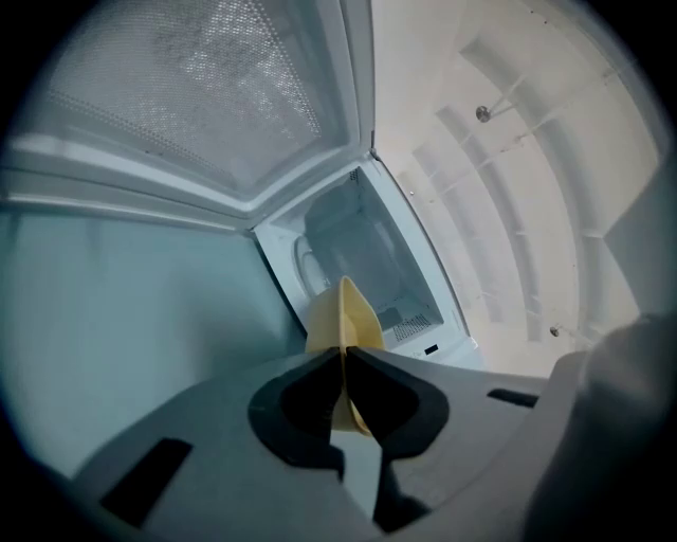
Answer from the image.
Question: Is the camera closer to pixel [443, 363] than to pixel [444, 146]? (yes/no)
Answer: yes

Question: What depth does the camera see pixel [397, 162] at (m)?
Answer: 3.78

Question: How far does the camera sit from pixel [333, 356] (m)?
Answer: 0.09

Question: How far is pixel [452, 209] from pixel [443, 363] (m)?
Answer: 4.62

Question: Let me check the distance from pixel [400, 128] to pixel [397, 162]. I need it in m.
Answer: 1.44

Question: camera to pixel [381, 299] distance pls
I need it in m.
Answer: 0.47

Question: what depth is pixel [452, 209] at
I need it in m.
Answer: 3.51

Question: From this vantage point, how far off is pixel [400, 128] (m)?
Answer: 2.40

